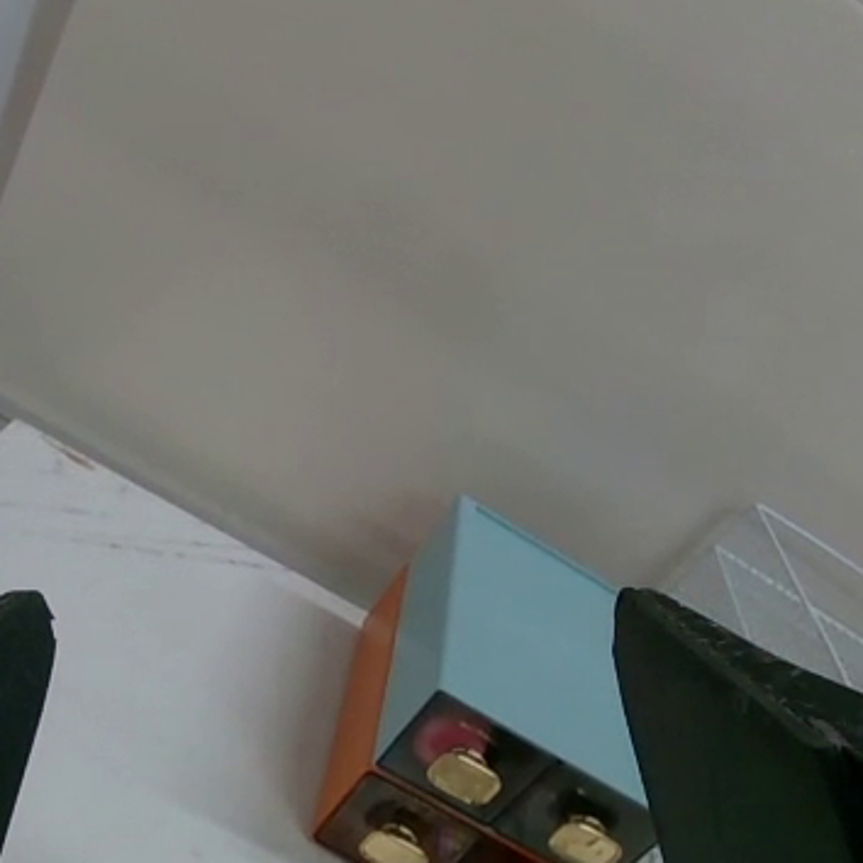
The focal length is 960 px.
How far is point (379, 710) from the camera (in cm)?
59.2
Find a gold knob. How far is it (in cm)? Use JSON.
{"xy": [461, 771], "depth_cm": 51.7}
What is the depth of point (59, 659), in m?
0.582
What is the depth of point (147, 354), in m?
0.747
